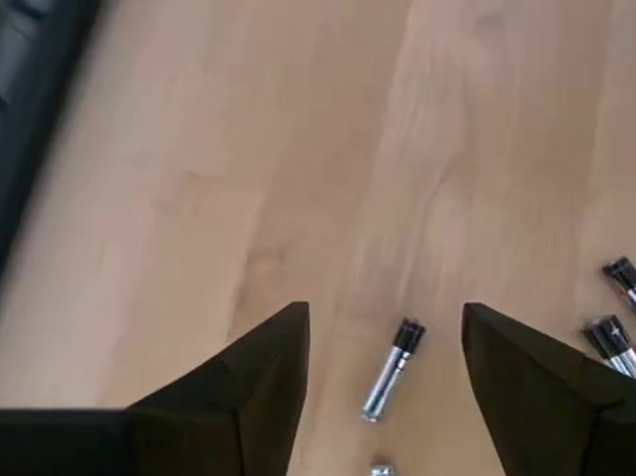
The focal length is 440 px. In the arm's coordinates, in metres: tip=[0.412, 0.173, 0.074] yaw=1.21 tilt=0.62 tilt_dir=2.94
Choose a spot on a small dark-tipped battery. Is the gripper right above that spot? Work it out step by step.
Small dark-tipped battery: at (603, 332)
Going straight down, the gripper lands at: (401, 335)
Error right in the image ≈ 0.076 m
Error up in the image ≈ 0.000 m
Image right, in the arm's axes = (cos(yaw), sin(yaw)) = (cos(1.21), sin(1.21)) = (0.353, 0.936)
Image up, in the arm's axes = (-sin(yaw), cos(yaw)) = (-0.936, 0.353)
Move = error right × image right + error up × image up = 0.076 × (0.353, 0.936) + 0.000 × (-0.936, 0.353) = (0.027, 0.071) m
Goal = tip + move = (0.412, 0.173) + (0.027, 0.071) = (0.439, 0.244) m
Length of the move = √(0.027² + 0.071²) = 0.076 m
Lined up (within 0.02 m)? 0.076 ≥ 0.02, so no
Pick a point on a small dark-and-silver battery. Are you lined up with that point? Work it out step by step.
Small dark-and-silver battery: at (621, 272)
Going straight down, the gripper lands at: (401, 335)
Error right in the image ≈ 0.087 m
Error up in the image ≈ 0.023 m
Image right, in the arm's axes = (cos(yaw), sin(yaw)) = (cos(1.21), sin(1.21)) = (0.353, 0.936)
Image up, in the arm's axes = (-sin(yaw), cos(yaw)) = (-0.936, 0.353)
Move = error right × image right + error up × image up = 0.087 × (0.353, 0.936) + 0.023 × (-0.936, 0.353) = (0.009, 0.090) m
Goal = tip + move = (0.412, 0.173) + (0.009, 0.090) = (0.421, 0.263) m
Length of the move = √(0.009² + 0.090²) = 0.090 m
Lined up (within 0.02 m)? 0.090 ≥ 0.02, so no
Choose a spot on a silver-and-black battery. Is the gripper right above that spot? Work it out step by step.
Silver-and-black battery: at (410, 333)
Going straight down, the gripper lands at: (401, 335)
Error right in the image ≈ 0.004 m
Error up in the image ≈ 0.001 m
Image right, in the arm's axes = (cos(yaw), sin(yaw)) = (cos(1.21), sin(1.21)) = (0.353, 0.936)
Image up, in the arm's axes = (-sin(yaw), cos(yaw)) = (-0.936, 0.353)
Move = error right × image right + error up × image up = 0.004 × (0.353, 0.936) + 0.001 × (-0.936, 0.353) = (0.000, 0.004) m
Goal = tip + move = (0.412, 0.173) + (0.000, 0.004) = (0.412, 0.177) m
Length of the move = √(0.000² + 0.004²) = 0.004 m
Lined up (within 0.02 m)? 0.004 < 0.02, so yes
